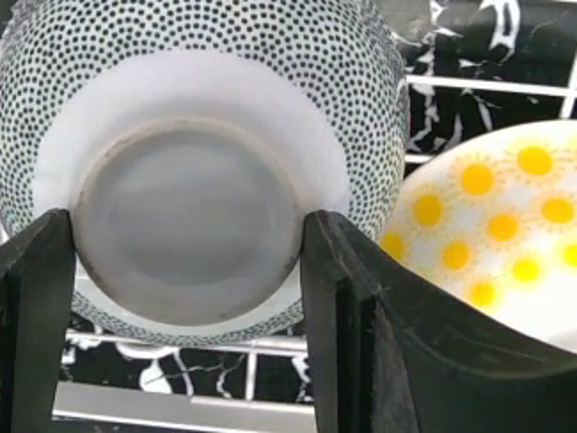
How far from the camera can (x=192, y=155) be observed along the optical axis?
134 mm

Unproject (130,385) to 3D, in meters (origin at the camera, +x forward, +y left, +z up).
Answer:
(0.322, 0.072, -0.077)

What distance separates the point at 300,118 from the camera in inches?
5.54

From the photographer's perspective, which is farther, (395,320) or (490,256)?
(490,256)

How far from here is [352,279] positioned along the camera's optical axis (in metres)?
0.11

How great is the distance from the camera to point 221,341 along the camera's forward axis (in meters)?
0.17

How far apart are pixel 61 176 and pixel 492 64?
0.529ft

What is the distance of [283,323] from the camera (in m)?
0.17

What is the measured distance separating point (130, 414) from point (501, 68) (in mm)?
223

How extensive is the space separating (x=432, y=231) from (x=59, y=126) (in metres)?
0.11

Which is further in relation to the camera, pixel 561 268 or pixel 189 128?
pixel 561 268

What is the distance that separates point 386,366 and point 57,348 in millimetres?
68

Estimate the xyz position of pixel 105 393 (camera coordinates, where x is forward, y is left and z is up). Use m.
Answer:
(0.324, 0.084, -0.081)

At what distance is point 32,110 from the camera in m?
0.14

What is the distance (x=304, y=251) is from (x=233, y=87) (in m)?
0.04

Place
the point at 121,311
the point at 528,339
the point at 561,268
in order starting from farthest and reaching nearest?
the point at 561,268 → the point at 121,311 → the point at 528,339

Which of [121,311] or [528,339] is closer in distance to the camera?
[528,339]

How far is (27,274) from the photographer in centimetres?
10.8

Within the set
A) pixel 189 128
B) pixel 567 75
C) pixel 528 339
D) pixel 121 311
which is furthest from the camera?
pixel 567 75

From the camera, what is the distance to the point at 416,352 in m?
0.08

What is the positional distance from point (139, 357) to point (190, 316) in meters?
0.17

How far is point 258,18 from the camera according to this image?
13.7 cm

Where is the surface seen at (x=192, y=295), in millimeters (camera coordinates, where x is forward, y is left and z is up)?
(146, 20, -16)
